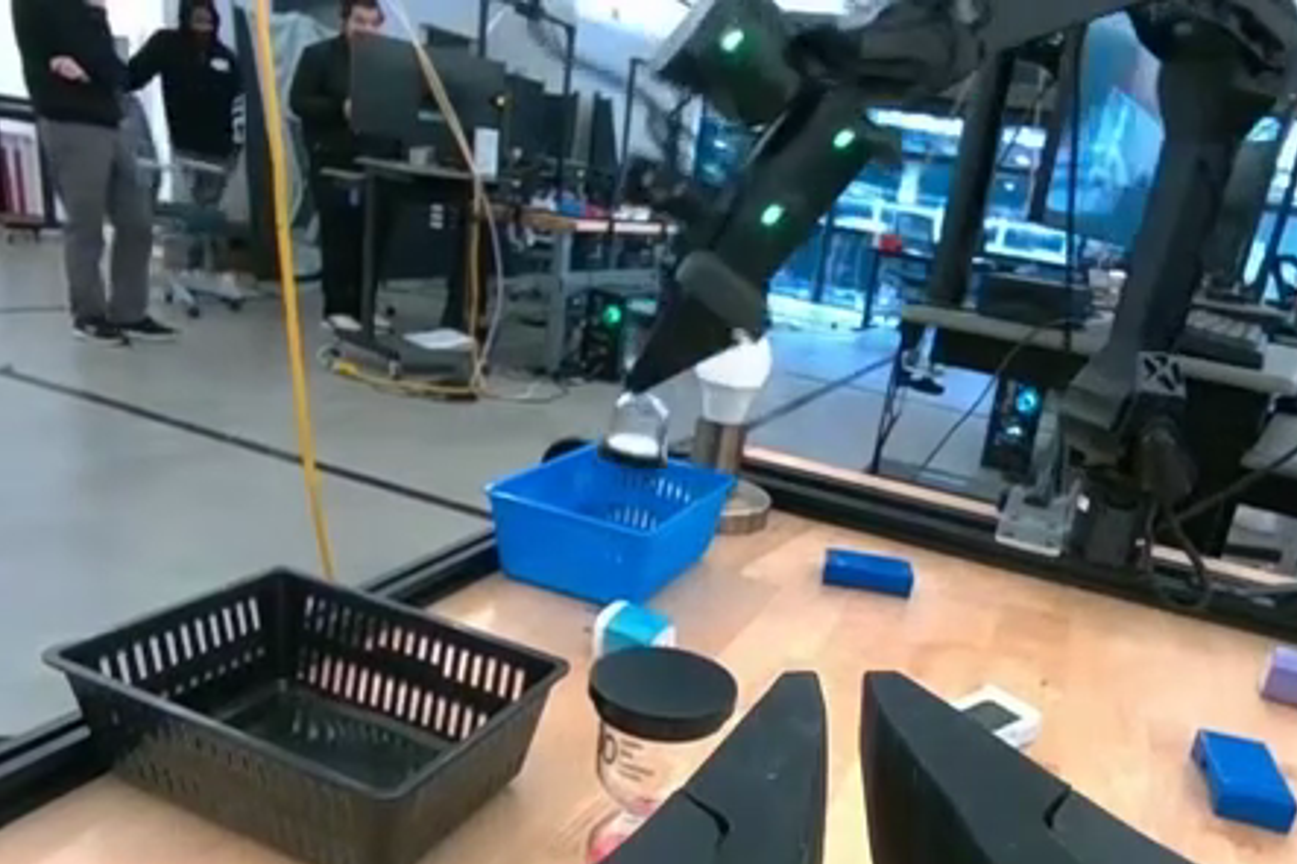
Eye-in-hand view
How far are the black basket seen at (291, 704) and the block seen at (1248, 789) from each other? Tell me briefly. Around 44 cm, point to point.
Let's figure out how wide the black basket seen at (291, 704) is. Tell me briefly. About 16 cm.
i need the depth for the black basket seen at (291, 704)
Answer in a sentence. The black basket seen at (291, 704) sits about 42 cm away.
